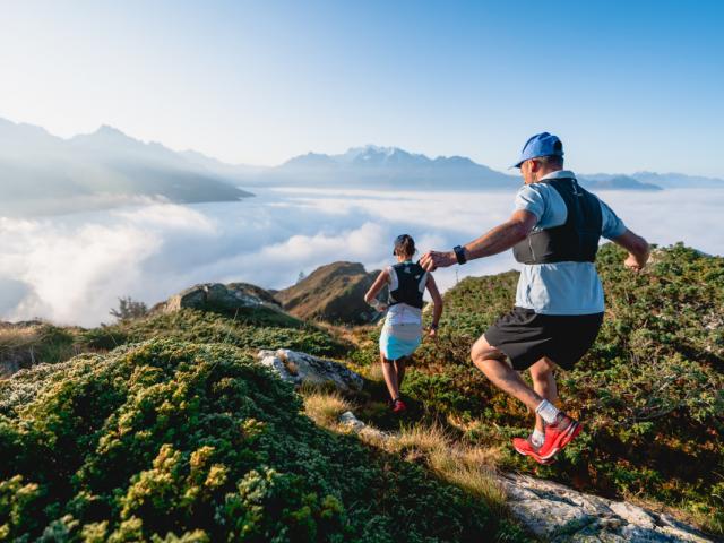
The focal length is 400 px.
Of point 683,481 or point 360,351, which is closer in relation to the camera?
point 683,481

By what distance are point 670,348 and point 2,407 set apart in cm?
928

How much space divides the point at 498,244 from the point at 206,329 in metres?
11.2

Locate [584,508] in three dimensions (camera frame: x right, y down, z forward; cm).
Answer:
(212, 226, 379)

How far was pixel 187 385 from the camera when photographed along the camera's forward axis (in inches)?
125

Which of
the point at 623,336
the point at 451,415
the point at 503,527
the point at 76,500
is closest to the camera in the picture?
the point at 76,500

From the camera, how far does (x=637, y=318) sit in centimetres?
804

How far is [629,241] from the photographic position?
4348 mm

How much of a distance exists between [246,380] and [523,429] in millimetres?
3879

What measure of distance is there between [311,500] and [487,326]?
8.85 meters

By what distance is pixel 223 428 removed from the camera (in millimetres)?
2805

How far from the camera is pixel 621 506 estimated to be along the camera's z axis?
13.0ft

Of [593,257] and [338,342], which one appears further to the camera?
[338,342]

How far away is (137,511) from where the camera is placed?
209cm

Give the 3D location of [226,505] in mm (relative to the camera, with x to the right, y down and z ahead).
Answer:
(-715, 1235, 2096)

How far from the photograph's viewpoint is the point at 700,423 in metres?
5.56

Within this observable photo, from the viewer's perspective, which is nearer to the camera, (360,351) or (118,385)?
(118,385)

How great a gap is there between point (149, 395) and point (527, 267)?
350 cm

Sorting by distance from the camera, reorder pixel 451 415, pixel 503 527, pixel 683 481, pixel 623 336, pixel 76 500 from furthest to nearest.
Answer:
1. pixel 623 336
2. pixel 451 415
3. pixel 683 481
4. pixel 503 527
5. pixel 76 500

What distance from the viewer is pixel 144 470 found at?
2.47 metres

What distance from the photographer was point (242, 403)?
10.8ft

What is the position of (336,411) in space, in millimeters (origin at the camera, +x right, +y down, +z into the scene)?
(-358, 1963, 5570)

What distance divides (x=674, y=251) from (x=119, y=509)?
12815mm
